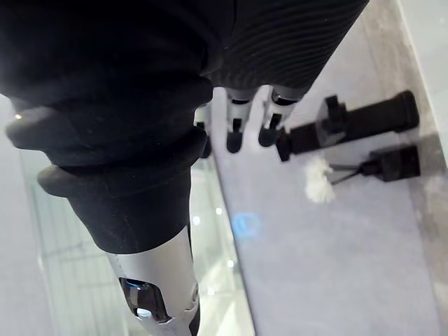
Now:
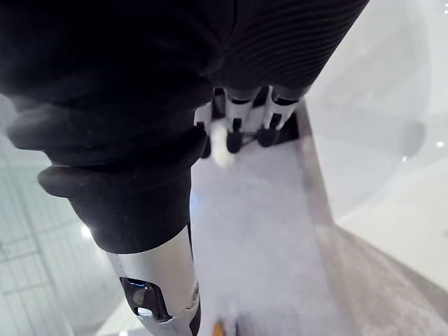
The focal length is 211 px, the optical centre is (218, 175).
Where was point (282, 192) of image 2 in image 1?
[389, 236]
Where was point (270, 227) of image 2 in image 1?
[370, 276]
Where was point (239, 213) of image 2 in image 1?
[331, 254]
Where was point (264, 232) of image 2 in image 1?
[362, 281]
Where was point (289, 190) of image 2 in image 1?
[399, 235]
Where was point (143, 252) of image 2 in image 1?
on the gripper
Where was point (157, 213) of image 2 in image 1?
on the gripper
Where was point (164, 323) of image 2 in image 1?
on the gripper
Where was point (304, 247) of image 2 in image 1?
[415, 307]
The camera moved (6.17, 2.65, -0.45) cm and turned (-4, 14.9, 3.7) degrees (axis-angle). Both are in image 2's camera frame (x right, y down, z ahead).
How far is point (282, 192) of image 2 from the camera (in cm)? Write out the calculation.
Same point in image 1: (389, 236)
Lens distortion: small
Corrected for the turn = (389, 236) rotated by (4, -14.9, -3.7) degrees = (313, 205)
Shift in x = 313 - 282 = 31 px
Pixels from centre = 313 - 218 = 95 px
Depth = (focal length * move right - pixels from centre * move ahead) / shift = (211 * 6.17 - 95 * (-0.45)) / 31 = (1301.87 - (-42.75)) / 31 = 1344.62 / 31 = 43.4 cm
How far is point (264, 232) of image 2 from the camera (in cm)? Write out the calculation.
Same point in image 1: (362, 281)
Lens distortion: small
Corrected for the turn = (362, 281) rotated by (4, -14.9, -3.7) degrees = (295, 245)
Shift in x = 295 - 264 = 31 px
Pixels from centre = 295 - 218 = 77 px
Depth = (focal length * move right - pixels from centre * move ahead) / shift = (211 * 6.17 - 77 * (-0.45)) / 31 = (1301.87 - (-34.65)) / 31 = 1336.52 / 31 = 43.1 cm
